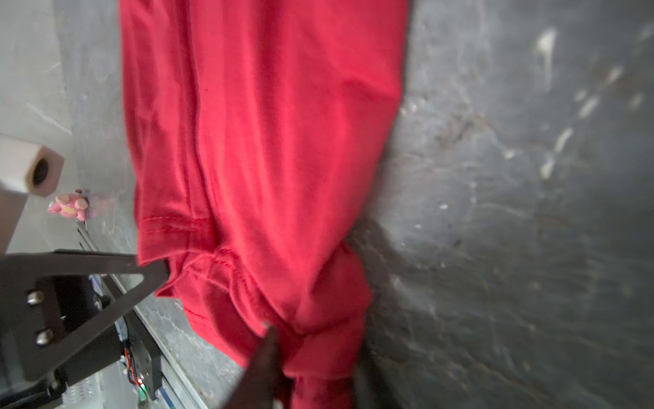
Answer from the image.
- viewer distance to point (x=277, y=194) (inches): 3.4
- depth at point (x=59, y=72) (inches): 16.4
- depth reading for point (x=375, y=189) (inches): 3.1
- proximity winner point (x=219, y=244) vs point (x=420, y=107): point (x=420, y=107)
